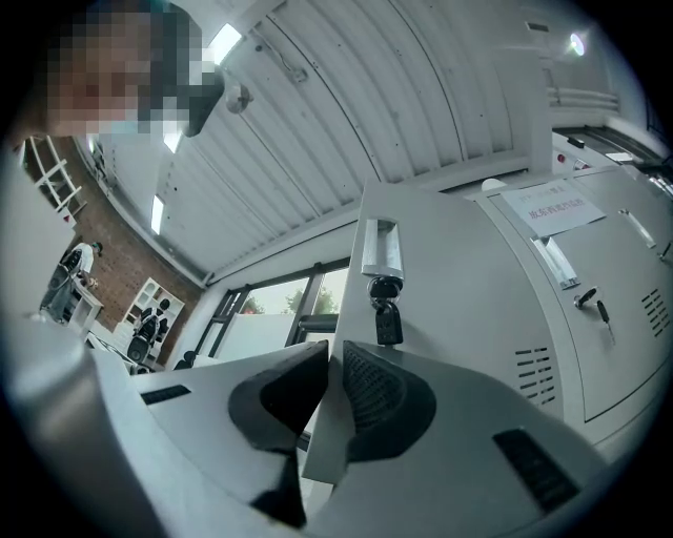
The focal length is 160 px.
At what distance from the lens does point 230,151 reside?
1.220 m

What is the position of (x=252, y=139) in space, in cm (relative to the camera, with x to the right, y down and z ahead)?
(-76.5, -117.0, 112.1)

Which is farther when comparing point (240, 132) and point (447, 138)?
point (240, 132)

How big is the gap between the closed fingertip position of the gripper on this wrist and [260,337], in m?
1.897

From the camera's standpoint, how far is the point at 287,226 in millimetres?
1862

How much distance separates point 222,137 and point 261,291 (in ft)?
6.860

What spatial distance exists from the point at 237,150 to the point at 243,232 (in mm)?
1158

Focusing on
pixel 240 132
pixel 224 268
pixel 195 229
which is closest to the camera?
pixel 240 132

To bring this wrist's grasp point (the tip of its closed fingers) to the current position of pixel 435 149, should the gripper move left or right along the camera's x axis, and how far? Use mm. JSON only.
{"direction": "right", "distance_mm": 767}

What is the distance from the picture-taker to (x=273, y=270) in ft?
7.072

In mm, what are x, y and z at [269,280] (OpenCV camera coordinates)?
(-1045, 198, 2370)

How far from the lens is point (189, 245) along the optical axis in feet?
8.873

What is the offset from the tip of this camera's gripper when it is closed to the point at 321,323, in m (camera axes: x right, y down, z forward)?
(-0.114, 0.380, 1.087)

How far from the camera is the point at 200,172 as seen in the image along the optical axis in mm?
1413

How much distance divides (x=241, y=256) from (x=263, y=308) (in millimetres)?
1186

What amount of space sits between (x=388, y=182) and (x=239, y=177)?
5.039 feet

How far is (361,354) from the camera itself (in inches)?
3.67

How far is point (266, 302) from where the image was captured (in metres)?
2.068

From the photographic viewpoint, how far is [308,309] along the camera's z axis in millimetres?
1441

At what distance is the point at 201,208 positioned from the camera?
6.104 feet

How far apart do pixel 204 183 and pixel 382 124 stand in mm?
2086

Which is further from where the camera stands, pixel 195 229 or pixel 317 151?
pixel 195 229

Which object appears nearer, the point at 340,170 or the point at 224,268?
the point at 340,170

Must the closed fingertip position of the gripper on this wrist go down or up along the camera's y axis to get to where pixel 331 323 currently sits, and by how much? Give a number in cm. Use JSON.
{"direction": "down", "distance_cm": 35.8}

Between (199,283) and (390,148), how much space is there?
4588 millimetres

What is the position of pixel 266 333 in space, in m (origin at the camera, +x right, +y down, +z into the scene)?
(-0.777, 0.735, 1.608)

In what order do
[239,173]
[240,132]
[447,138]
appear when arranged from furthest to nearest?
[239,173]
[240,132]
[447,138]
